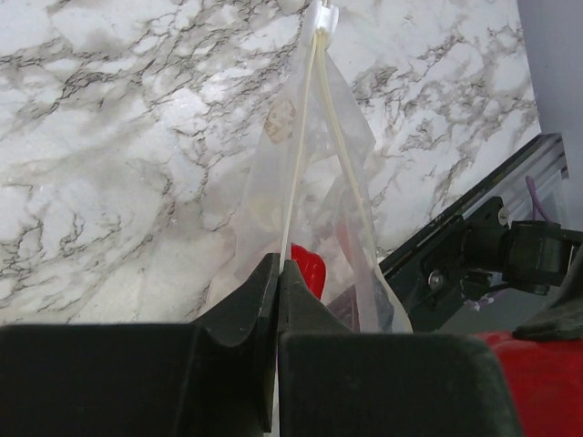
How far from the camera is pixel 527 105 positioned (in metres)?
0.60

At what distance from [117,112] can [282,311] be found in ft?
0.90

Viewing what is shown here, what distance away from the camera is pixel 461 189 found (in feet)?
1.73

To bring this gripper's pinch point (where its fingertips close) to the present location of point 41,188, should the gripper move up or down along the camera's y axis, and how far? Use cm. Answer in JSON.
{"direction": "up", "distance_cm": 4.6}

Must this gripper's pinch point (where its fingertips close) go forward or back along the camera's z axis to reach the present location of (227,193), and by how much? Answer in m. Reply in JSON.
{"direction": "forward", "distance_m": 0.197}

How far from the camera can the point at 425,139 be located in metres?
0.48

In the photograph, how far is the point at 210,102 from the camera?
330 mm

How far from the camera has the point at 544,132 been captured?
2.108 feet

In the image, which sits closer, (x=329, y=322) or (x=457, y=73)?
(x=329, y=322)

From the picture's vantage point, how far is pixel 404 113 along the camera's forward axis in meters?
0.46

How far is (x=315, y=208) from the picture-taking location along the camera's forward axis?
396 millimetres

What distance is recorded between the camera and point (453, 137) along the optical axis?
508mm

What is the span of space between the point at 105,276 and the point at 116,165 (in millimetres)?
94

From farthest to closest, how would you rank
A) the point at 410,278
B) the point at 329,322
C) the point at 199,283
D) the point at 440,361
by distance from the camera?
the point at 410,278 > the point at 199,283 > the point at 329,322 > the point at 440,361

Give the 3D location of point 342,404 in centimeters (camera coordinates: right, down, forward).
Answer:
(0.4, 1.5, 2.9)

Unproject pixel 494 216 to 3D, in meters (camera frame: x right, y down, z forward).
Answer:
(0.317, -0.011, 0.560)

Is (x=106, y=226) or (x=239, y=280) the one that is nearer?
(x=106, y=226)

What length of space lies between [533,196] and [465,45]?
298 mm

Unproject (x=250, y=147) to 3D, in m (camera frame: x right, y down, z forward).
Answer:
(-0.043, -0.075, 0.354)

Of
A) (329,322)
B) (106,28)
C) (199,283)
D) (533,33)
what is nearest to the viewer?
(329,322)

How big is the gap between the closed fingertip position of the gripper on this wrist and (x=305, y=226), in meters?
0.24

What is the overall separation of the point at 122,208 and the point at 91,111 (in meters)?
0.08

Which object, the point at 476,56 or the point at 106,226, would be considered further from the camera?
the point at 476,56

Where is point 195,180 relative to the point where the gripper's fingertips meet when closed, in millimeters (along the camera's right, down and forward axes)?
(-85, -58, 181)

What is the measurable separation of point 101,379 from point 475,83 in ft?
2.00

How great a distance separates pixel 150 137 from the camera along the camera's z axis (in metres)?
0.31

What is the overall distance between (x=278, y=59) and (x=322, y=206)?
160 millimetres
